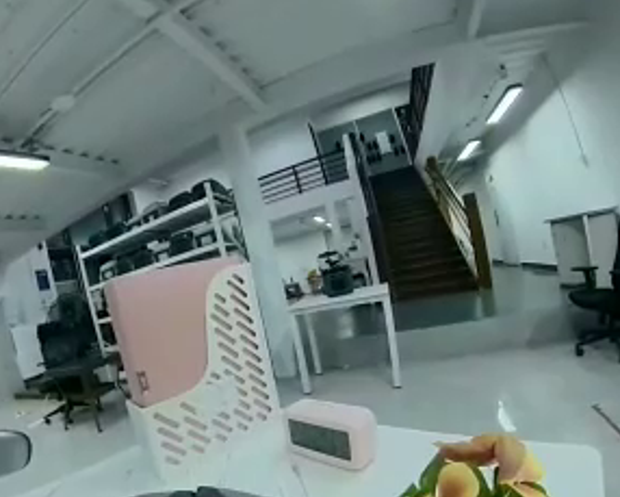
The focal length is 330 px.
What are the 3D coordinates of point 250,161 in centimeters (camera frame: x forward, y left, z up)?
(328.8, 55.9, 87.3)

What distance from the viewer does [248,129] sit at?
10.708 feet

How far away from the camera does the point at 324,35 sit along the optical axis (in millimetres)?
2704

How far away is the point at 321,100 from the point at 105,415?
3729 millimetres

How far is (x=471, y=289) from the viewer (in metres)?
4.563

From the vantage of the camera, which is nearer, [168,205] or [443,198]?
[168,205]

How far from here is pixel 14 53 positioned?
146.5cm

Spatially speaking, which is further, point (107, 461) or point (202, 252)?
point (202, 252)

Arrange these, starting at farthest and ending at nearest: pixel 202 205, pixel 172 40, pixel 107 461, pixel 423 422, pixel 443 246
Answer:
pixel 443 246 > pixel 202 205 > pixel 172 40 > pixel 423 422 > pixel 107 461

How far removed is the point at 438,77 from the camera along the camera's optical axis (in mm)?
3739

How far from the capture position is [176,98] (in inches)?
111.34

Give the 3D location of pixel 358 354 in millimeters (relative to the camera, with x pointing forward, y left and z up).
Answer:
(3342, -533, -1060)

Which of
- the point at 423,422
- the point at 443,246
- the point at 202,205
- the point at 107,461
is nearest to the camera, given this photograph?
the point at 107,461

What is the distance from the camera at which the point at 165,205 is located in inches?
120.40

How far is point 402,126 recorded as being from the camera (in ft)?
17.255

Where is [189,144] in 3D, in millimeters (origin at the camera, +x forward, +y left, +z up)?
(3361, 1211, 1152)

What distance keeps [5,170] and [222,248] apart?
2.413 m

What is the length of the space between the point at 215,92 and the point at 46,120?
1.542m

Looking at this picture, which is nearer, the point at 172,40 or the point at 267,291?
the point at 172,40

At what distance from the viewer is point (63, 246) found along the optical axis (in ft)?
13.282

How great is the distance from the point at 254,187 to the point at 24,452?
3248 millimetres

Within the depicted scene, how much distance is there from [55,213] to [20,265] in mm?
1065

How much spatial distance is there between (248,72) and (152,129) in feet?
3.762
